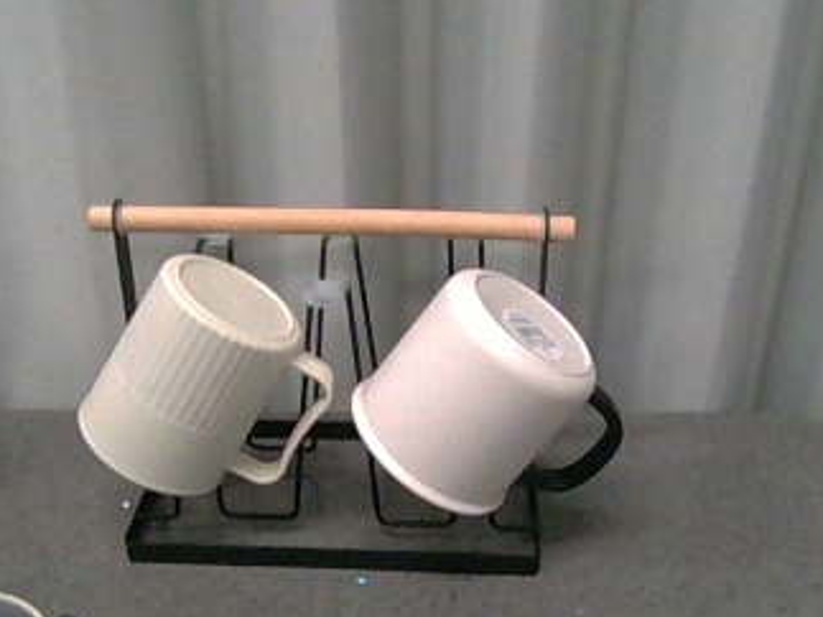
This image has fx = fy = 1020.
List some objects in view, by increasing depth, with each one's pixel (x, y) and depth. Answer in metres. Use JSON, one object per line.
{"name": "white cup", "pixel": [459, 409], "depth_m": 0.467}
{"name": "white cup", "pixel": [177, 399], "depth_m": 0.479}
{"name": "black dish rack", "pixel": [337, 506], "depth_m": 0.598}

